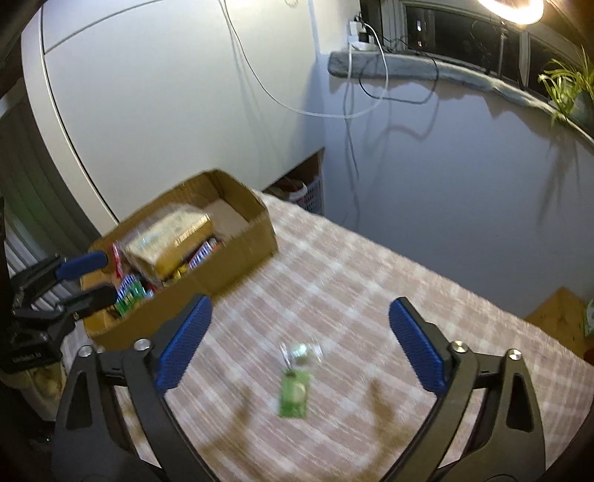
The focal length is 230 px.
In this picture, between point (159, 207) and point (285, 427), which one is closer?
point (285, 427)

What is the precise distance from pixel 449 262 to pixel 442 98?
0.524 m

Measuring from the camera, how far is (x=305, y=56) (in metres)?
0.480

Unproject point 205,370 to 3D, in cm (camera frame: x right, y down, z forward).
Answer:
(-9.2, 13.5, 18.4)

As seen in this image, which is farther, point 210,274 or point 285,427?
point 210,274

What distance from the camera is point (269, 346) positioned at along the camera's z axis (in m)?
0.200

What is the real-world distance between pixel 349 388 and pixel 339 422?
3.4cm

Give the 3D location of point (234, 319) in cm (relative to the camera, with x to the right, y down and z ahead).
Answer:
(-6.8, 8.9, 22.4)

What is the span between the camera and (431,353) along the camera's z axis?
0.063 meters

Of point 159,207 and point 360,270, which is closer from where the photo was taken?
point 360,270

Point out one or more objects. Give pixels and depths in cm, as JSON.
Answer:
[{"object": "cardboard box", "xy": [238, 243], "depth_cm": 22.3}, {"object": "checked tablecloth", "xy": [371, 282], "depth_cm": 23.4}]

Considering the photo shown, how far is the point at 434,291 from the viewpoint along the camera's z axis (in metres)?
0.211

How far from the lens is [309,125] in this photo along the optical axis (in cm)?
62.6

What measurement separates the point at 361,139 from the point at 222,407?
69.3 centimetres

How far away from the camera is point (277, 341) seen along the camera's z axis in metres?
0.203

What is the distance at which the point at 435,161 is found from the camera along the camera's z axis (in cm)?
50.4

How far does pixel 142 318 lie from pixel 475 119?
27.00 inches

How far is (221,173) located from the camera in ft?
1.044
